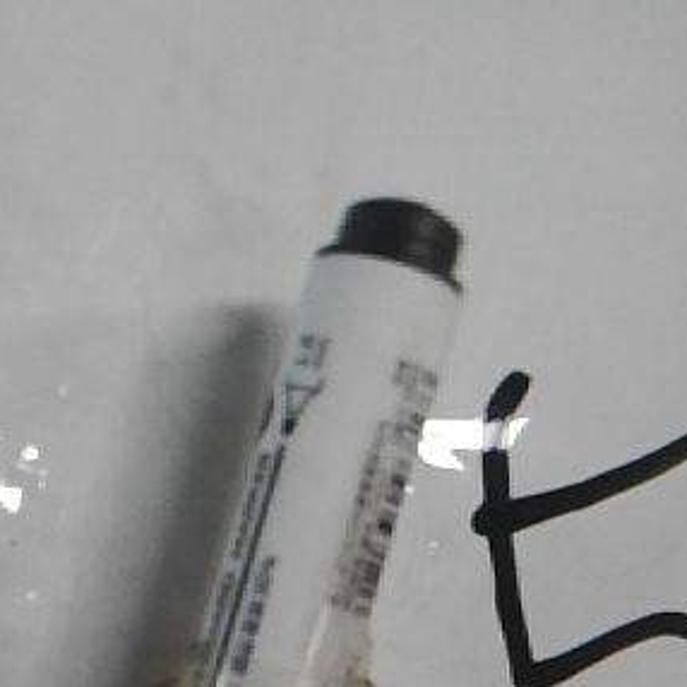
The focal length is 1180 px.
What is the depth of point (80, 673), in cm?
11.8
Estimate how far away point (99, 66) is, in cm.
11.1
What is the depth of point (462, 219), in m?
0.136
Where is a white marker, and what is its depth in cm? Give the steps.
Location: (315, 640)
Edges: (198, 632), (374, 681)
Apparent size = sqrt((374 - 198)**2 + (681 - 632)**2) = 183 px
True size ~ 1.8 cm
Distance from the camera = focal length * true size / apparent size = 1180 * 1.8 / 183 = 11.6 cm
